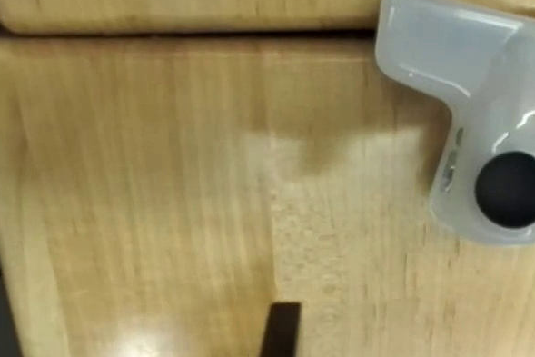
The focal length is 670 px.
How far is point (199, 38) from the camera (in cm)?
21.1
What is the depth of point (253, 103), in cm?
21.6
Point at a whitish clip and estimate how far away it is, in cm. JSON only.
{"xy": [501, 99], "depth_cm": 18.8}
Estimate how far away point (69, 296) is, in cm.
24.3
